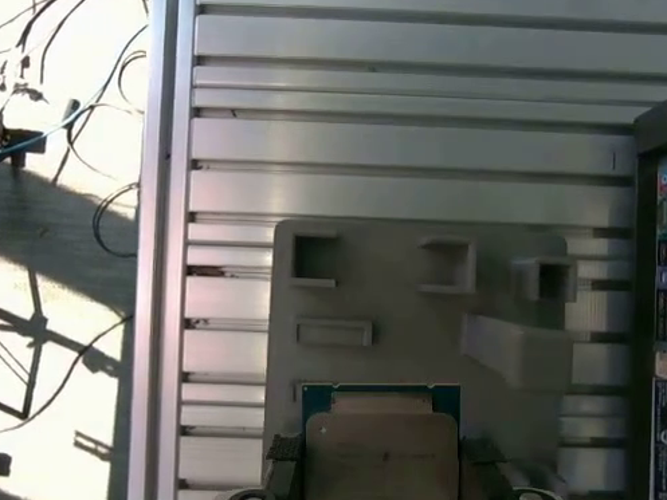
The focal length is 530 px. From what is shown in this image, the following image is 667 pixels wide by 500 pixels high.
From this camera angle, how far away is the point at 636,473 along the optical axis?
1.224 ft

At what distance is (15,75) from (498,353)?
1.34 meters

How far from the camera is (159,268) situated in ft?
1.32

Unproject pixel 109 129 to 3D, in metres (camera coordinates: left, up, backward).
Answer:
(0.519, 0.280, -1.244)

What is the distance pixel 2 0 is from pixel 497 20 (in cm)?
131.1

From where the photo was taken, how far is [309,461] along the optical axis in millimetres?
141

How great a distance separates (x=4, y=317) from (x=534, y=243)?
124.8cm

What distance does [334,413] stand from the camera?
142mm

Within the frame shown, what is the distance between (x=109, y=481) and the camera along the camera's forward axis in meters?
1.22

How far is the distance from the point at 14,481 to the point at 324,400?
1394 mm

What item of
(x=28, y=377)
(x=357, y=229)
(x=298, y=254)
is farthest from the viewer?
(x=28, y=377)

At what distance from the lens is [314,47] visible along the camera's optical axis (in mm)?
403

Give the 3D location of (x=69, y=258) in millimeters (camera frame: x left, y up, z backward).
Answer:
(609, -19, -1235)

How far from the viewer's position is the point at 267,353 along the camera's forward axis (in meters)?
0.39

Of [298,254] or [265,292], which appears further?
[265,292]

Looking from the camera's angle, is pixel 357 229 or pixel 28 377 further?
pixel 28 377

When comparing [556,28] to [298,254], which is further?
[556,28]

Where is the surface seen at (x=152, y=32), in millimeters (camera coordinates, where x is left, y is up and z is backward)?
(137, 164, -405)

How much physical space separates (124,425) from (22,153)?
0.67m

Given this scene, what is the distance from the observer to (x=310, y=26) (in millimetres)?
403

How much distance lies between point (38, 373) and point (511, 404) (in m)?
1.18

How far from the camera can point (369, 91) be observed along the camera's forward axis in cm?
40.3

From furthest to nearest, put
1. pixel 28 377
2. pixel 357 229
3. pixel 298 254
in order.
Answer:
pixel 28 377 > pixel 357 229 > pixel 298 254
